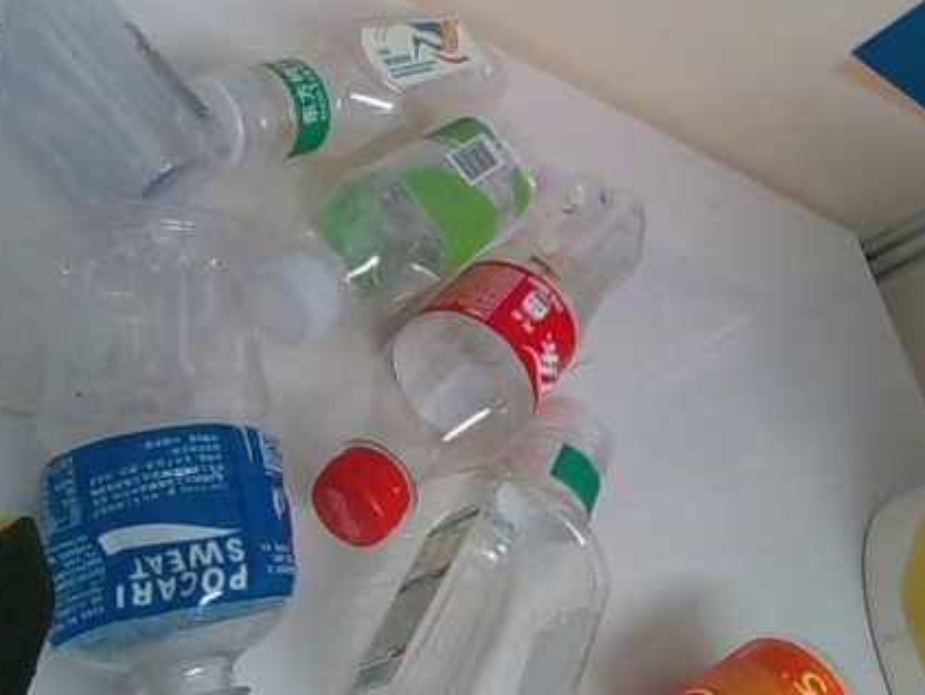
Query: Suppose a fan blew on the blue-labelled bottle at (169, 536) from the side that faces away from the centre of the picture. Which way would it get pushed, left or right?
Result: right
Query: Applying a synthetic depth-of-field filter focused right near the lens, which would lose less detail, the red-labelled bottle at (492, 340) or the blue-labelled bottle at (169, 536)?
Result: the blue-labelled bottle
Query: With zero at the image's left edge, would a horizontal ruler reading at the red-labelled bottle at (492, 340) exceed one at the blue-labelled bottle at (169, 536)?
Result: yes
Query: If the red-labelled bottle at (492, 340) gets picked up only if it is not farther from the camera than the blue-labelled bottle at (169, 536), does the red-labelled bottle at (492, 340) get picked up?
Result: no
